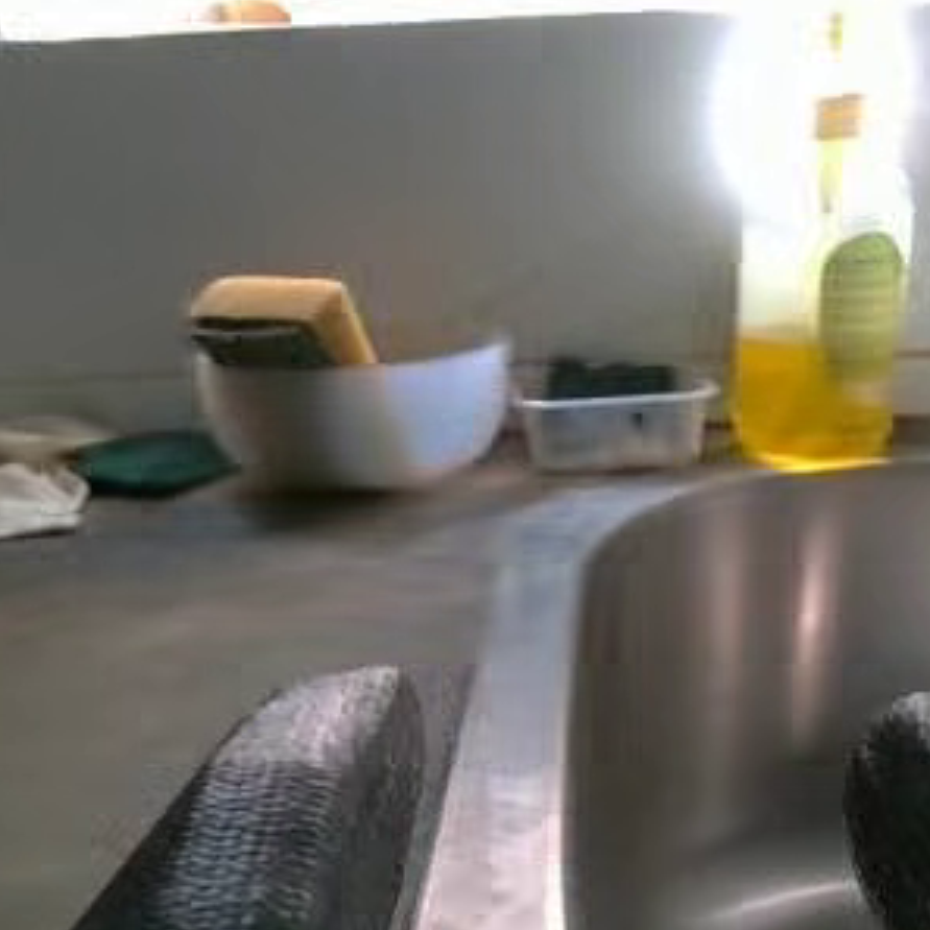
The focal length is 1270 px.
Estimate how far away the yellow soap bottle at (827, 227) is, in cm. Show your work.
Physical size ≈ 18.0 cm
Edge pixels: (803, 466), (848, 21)
Size in the image = √((848 − 803)² + (466 − 21)²) = 447 px
Depth = focal length × physical size ÷ size in the image = 1270 × 18.0 ÷ 447 = 51.1 cm
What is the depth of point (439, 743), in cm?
30.1
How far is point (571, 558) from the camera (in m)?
0.437
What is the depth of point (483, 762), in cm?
28.9
